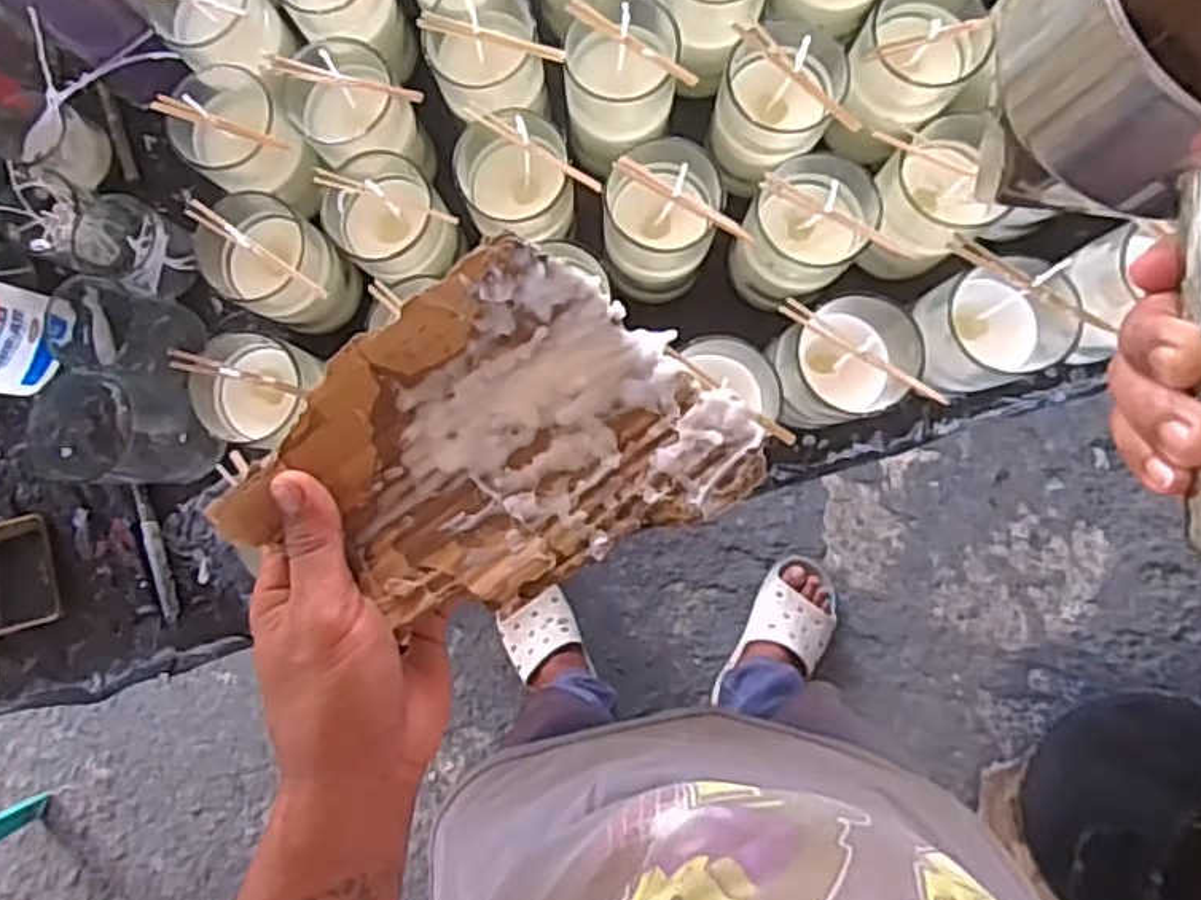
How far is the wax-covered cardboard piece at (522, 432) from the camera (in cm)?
35.0
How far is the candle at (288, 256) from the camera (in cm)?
58.0
